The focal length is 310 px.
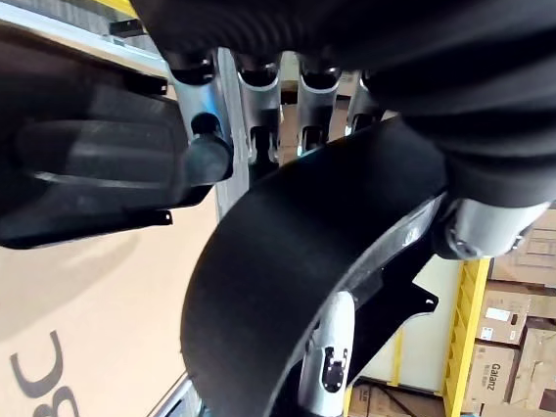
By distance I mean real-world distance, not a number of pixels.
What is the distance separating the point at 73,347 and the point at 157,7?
0.317 m

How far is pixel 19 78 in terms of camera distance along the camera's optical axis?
0.757ft

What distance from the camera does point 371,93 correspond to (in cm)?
7.7

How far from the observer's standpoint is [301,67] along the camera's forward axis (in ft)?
0.486

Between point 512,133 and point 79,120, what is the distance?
300 mm

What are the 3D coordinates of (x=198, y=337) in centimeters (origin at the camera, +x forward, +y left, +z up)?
(11.3, 3.0, -4.8)

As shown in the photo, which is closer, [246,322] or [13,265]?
[246,322]

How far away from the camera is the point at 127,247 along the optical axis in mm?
334

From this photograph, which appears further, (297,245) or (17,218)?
(17,218)

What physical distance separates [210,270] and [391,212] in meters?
0.066

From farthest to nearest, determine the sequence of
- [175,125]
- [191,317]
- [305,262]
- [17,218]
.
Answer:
1. [175,125]
2. [17,218]
3. [191,317]
4. [305,262]

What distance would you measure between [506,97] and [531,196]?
0.041 m

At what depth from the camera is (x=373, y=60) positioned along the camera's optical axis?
0.068 metres

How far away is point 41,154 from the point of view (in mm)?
243

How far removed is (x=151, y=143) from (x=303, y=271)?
0.293m

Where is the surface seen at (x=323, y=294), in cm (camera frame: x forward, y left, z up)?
(8.8, -1.3, -2.5)

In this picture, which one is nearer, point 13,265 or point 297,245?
point 297,245

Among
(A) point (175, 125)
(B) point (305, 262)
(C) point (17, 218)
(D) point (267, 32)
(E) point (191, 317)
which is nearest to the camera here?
(D) point (267, 32)

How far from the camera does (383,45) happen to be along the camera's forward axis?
63 millimetres

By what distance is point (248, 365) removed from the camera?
0.095 meters

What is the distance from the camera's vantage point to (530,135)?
0.217 feet

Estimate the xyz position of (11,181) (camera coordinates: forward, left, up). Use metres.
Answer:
(0.228, 0.190, 0.019)

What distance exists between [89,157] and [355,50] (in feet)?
0.895
